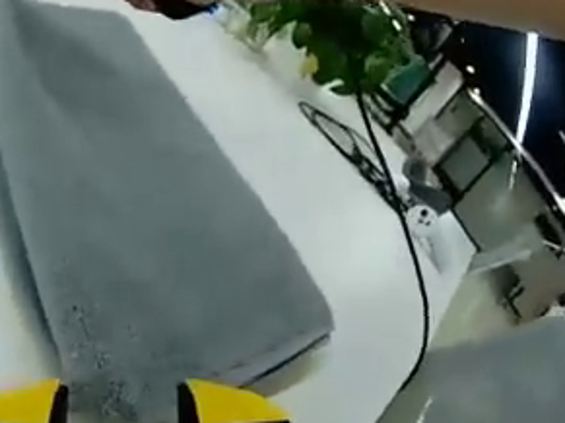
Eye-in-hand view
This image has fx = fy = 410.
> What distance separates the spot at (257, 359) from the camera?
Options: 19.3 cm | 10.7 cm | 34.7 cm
19.3 cm
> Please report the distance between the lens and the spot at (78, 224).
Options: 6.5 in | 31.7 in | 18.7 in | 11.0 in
6.5 in
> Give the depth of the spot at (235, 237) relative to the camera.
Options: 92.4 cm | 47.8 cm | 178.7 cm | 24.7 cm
24.7 cm
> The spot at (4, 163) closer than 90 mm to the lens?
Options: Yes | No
No
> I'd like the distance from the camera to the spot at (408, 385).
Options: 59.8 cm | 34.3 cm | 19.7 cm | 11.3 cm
34.3 cm
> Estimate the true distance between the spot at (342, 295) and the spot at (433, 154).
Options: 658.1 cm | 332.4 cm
658.1 cm
